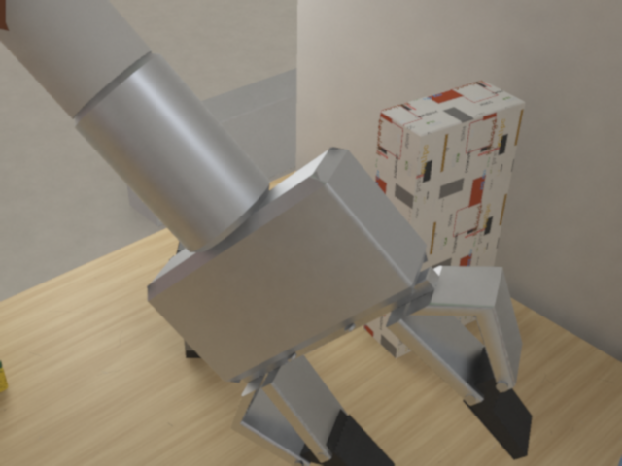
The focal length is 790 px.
**Question:** i need the depth for the box at (449,177)
**Answer:** approximately 49.4 cm

**Question:** i need the depth for the surface at (423,438)
**Answer:** approximately 50.6 cm

**Question:** i need the depth for the surface at (450,176)
**Answer:** approximately 49.4 cm

**Question:** i need the depth for the surface at (121,100)
**Answer:** approximately 28.8 cm

**Question:** i need the depth for the surface at (485,246)
**Answer:** approximately 55.6 cm

**Question:** i need the depth for the surface at (514,444)
**Answer:** approximately 32.4 cm

**Question:** From this vantage point, how far off is the surface at (326,407)?
**Answer:** approximately 37.1 cm

**Question:** Please give distance of the box at (449,177) from the surface at (485,246).
**Answer:** approximately 8.4 cm

